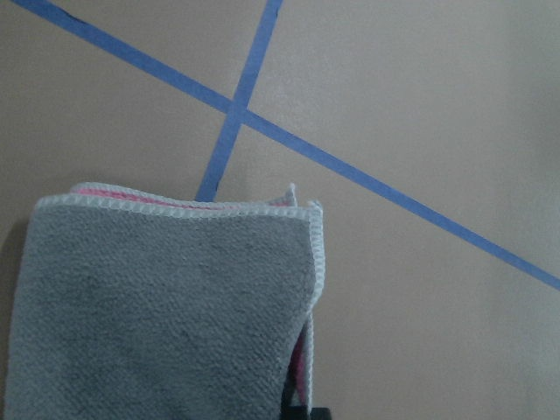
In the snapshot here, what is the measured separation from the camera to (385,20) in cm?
32.3

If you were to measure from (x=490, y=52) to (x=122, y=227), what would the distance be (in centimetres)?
37.6

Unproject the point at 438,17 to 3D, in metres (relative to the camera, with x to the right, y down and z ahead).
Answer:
(0.140, -0.171, 0.358)

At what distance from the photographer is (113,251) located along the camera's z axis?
173 millimetres

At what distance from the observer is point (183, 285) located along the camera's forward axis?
17.1 cm

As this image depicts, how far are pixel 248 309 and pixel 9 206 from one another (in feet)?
0.370

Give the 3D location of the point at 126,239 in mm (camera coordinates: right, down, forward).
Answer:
(-67, 12, 176)

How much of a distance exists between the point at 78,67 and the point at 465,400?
321 millimetres

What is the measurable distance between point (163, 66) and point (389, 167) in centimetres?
16.7

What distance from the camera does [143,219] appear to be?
182mm

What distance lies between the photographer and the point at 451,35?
0.362 m

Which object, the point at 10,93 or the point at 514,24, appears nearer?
the point at 10,93

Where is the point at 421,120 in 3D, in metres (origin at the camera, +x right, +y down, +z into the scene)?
(0.111, -0.072, 0.320)

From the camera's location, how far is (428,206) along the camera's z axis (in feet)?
1.001

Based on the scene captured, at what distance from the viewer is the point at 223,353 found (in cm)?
16.1

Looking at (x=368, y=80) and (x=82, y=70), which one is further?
(x=368, y=80)

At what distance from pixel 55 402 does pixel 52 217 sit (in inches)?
2.88

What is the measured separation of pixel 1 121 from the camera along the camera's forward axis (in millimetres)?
181

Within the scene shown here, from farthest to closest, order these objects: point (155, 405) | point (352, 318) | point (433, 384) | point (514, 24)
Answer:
point (514, 24), point (433, 384), point (352, 318), point (155, 405)

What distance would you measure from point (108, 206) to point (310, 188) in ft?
0.406

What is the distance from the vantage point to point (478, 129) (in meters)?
0.353

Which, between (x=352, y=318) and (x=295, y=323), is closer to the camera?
(x=295, y=323)

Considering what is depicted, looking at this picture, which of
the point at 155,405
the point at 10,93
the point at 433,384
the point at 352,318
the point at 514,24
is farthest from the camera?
the point at 514,24
